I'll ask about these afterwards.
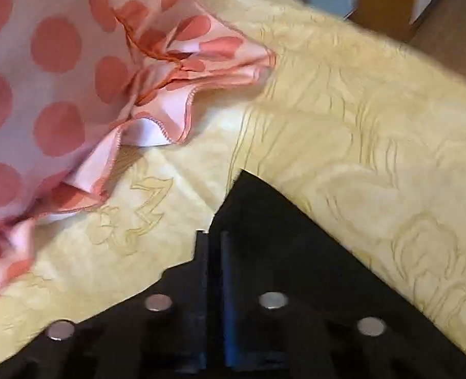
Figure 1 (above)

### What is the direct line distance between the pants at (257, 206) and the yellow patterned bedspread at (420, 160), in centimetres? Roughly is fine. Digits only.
7

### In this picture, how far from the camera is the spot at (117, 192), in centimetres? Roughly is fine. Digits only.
14

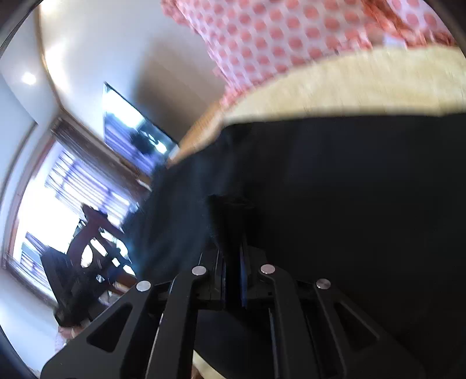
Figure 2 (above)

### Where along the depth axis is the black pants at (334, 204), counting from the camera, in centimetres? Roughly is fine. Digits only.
10

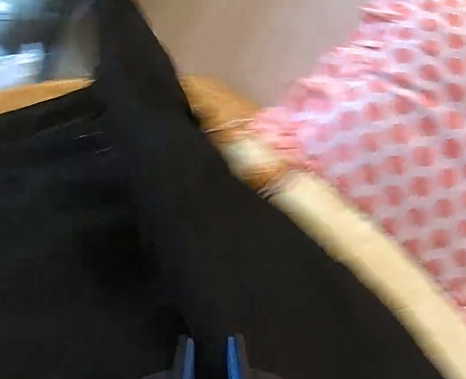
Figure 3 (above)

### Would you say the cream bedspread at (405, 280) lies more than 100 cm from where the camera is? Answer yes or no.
No.

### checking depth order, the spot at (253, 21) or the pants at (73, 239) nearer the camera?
pants at (73, 239)

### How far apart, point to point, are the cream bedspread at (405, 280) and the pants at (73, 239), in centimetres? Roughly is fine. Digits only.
38

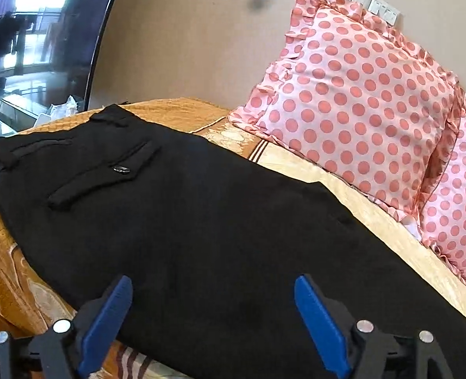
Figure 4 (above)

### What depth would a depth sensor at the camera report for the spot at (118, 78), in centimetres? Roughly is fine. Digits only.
70

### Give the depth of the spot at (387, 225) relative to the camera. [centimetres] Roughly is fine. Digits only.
40

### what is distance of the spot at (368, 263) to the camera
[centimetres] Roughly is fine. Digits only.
24

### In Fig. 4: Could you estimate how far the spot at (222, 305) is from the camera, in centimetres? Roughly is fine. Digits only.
12

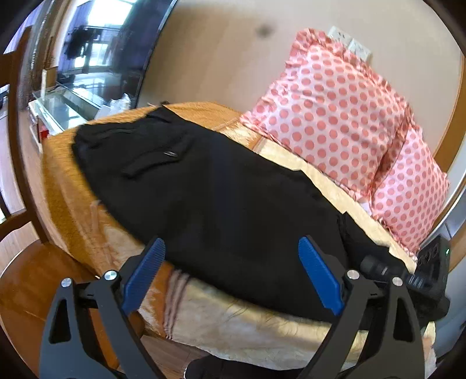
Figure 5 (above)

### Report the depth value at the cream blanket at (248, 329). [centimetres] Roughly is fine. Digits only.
12

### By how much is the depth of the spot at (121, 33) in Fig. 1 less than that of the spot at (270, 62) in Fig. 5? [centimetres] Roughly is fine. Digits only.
37

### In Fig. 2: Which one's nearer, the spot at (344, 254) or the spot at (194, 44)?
spot at (344, 254)

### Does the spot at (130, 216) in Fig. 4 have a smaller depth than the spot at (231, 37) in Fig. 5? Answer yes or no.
Yes.

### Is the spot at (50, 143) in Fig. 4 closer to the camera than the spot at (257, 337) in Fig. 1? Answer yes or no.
No.

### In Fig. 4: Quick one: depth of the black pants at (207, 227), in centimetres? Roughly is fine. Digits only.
16

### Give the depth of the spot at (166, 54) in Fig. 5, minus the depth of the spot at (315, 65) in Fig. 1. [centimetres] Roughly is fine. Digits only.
45

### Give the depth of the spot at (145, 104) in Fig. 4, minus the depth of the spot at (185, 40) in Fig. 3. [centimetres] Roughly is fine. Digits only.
-27

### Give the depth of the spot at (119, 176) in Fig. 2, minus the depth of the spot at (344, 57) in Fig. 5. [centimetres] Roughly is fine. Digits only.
251

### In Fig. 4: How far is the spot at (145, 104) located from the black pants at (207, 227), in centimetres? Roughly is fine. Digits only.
34

